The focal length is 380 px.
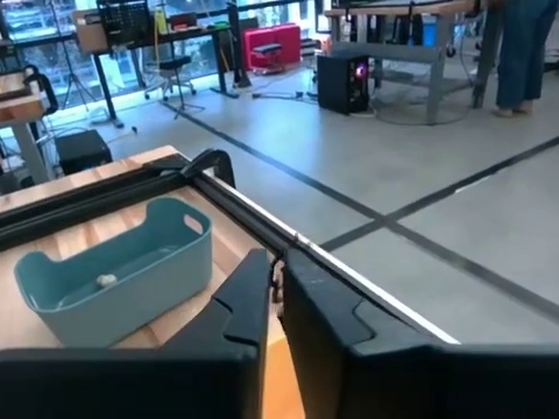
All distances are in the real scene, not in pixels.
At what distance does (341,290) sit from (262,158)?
2666mm

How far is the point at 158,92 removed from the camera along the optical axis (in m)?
4.39

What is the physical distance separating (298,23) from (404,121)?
8.953 ft

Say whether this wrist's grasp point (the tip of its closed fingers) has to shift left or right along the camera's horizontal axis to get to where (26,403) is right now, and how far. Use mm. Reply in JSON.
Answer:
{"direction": "left", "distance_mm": 24}

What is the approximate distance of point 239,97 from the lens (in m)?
4.35

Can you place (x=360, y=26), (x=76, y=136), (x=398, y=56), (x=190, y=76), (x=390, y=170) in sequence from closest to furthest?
(x=76, y=136) < (x=390, y=170) < (x=398, y=56) < (x=360, y=26) < (x=190, y=76)

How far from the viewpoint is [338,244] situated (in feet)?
5.80

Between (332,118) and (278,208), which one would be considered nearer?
(278,208)

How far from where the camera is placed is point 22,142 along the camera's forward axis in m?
1.27

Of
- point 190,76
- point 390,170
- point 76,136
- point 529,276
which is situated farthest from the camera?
point 190,76

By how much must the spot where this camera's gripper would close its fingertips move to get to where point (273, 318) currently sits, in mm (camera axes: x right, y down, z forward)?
(-6, 70, 194)

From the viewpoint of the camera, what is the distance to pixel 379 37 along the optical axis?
137.78 inches

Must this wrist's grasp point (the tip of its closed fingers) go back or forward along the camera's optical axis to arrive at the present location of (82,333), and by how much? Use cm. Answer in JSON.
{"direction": "forward", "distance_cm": 15.2}

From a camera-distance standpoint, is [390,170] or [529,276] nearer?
[529,276]

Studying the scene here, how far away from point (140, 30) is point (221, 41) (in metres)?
1.19

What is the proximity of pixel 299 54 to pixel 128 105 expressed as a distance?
2.34m

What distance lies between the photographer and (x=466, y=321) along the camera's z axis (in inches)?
52.64

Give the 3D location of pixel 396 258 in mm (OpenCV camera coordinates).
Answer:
(494, 210, 1659)

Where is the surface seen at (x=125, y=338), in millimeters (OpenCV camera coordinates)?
(-124, 103, 294)

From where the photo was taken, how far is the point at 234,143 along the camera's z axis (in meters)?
3.02

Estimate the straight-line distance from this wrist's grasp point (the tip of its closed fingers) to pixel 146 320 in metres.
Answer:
0.23

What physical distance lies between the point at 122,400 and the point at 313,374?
2.06 inches

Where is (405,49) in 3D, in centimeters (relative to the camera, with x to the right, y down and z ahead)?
(100.4, -128.2, 309.4)

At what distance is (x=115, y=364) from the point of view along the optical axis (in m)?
0.03

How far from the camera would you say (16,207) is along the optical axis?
0.47 m

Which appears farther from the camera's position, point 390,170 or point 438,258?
point 390,170

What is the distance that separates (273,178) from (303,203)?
39.0 cm
